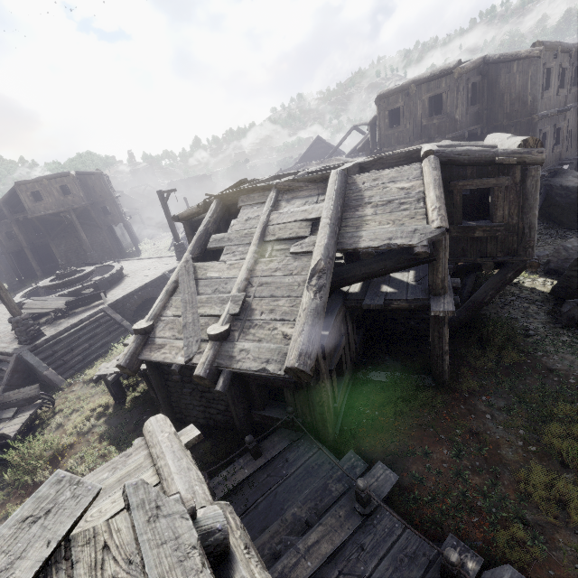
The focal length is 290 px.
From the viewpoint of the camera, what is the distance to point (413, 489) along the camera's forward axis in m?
5.80

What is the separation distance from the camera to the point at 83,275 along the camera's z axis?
1797 centimetres

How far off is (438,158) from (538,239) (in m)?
12.2

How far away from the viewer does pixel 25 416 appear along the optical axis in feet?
30.5

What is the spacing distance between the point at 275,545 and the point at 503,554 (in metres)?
3.75

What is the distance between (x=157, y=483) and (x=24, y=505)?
5.68 ft

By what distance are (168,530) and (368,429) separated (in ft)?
19.8

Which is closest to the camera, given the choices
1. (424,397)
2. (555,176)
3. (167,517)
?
(167,517)

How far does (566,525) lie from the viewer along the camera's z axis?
479 centimetres

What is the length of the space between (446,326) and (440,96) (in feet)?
50.4

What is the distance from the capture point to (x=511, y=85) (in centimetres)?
1381

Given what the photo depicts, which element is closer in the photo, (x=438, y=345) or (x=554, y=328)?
(x=438, y=345)

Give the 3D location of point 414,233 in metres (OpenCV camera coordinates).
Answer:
(2.79, -1.23, 6.39)

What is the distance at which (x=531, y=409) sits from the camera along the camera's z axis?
672 centimetres

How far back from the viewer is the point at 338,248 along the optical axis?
22.7 ft

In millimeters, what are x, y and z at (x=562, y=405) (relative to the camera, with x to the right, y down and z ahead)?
(6263, 2660, 6625)

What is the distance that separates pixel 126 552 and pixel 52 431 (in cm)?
1030

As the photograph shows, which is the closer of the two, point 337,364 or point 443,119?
point 337,364

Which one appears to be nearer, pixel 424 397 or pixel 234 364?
pixel 234 364

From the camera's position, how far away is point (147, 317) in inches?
311

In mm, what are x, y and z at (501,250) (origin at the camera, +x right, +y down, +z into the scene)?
(5928, -1070, 8055)

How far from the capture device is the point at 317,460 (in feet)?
21.2

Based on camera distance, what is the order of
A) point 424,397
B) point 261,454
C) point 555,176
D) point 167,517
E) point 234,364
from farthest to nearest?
point 555,176 > point 424,397 > point 261,454 > point 234,364 > point 167,517
